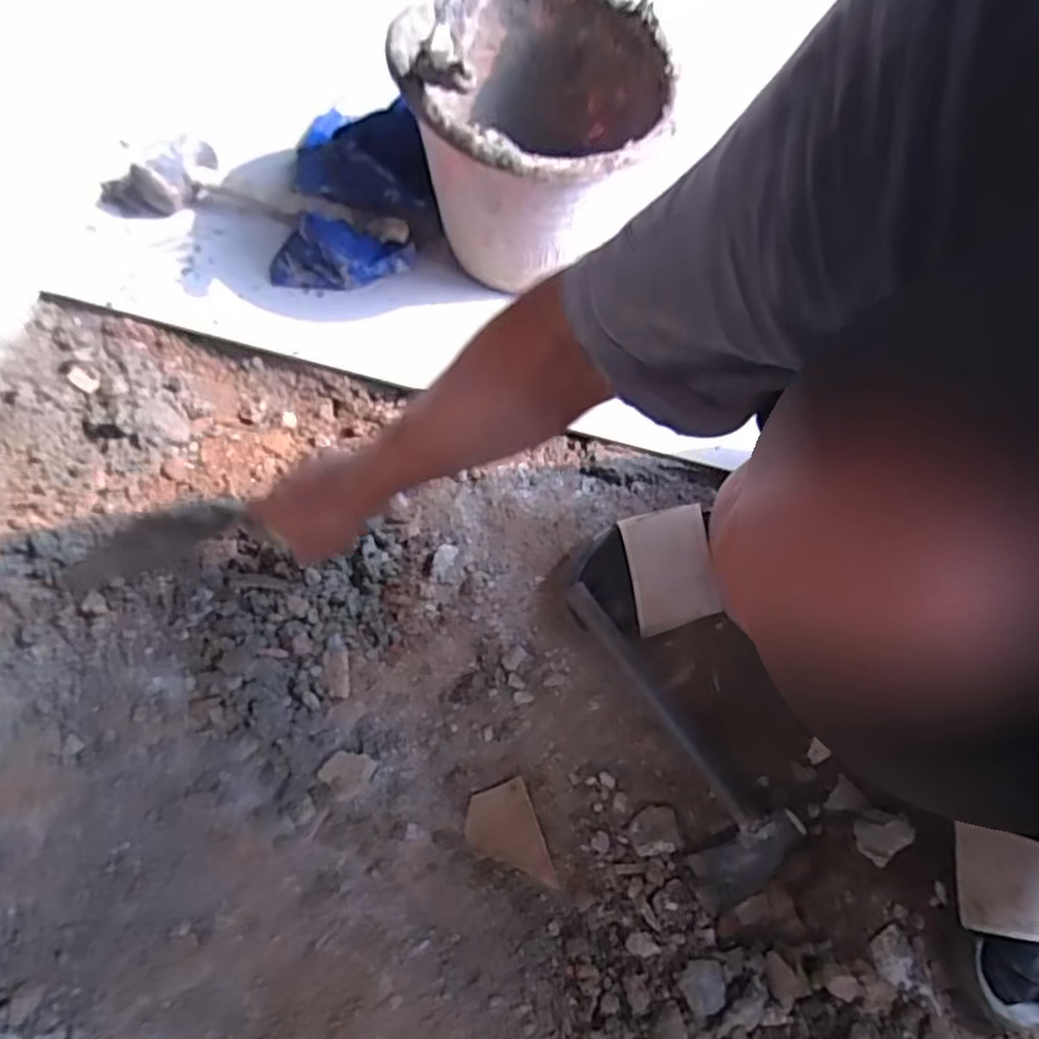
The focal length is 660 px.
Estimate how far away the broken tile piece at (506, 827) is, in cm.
53.7
